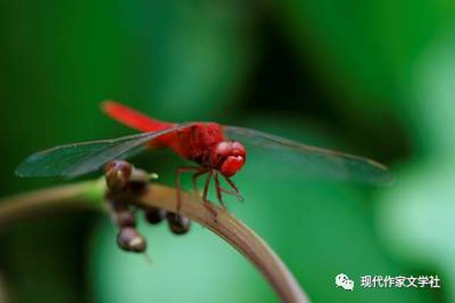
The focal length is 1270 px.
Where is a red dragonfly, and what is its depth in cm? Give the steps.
Position in the image: (197, 149)
Edge pixels: (27, 158), (388, 172)
Span in pixels = √((388 − 27)² + (172 − 158)²) = 361 px
Actual span ≈ 6.6 cm
Depth = focal length × actual span ÷ span in pixels = 1270 × 6.6 ÷ 361 = 23.2 cm
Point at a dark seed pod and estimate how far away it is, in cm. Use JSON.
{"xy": [117, 174], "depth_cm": 21.3}
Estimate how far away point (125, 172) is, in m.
0.213
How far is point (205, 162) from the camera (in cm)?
23.2
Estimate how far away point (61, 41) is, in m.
0.336
